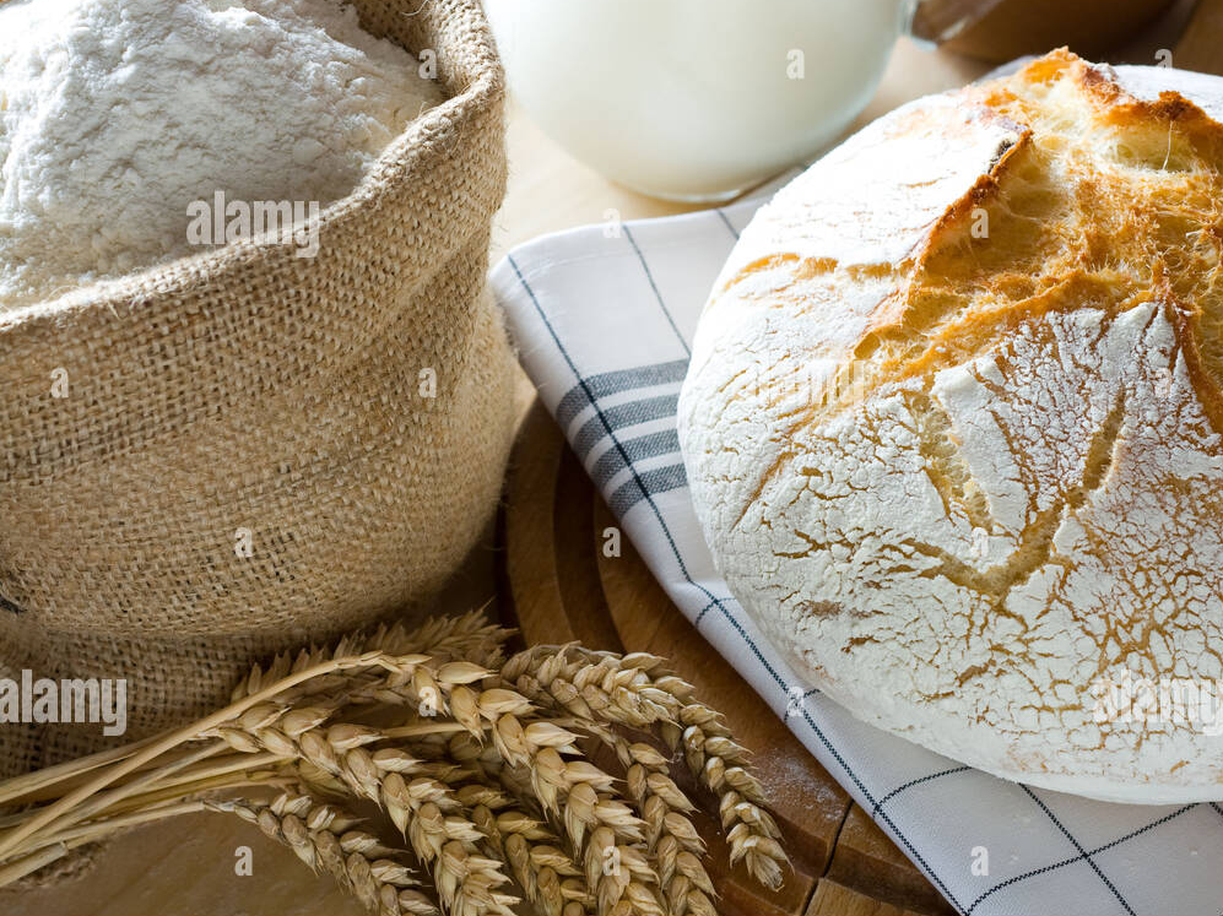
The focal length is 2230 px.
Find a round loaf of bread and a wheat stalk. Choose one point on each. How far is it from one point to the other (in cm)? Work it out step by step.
Round loaf of bread: at (1126, 434), depth: about 52.2 cm
Wheat stalk: at (675, 726), depth: about 55.1 cm
Offset in the image plane: about 12.9 cm
Depth offset = 55.1 - 52.2 = 2.9 cm
Distance = sqrt(offset in the image plane^2 + depth offset^2) = sqrt(12.9^2 + 2.9^2) = 13.2 cm
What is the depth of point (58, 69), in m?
0.513
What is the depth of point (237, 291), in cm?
48.7
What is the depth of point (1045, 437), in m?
0.525
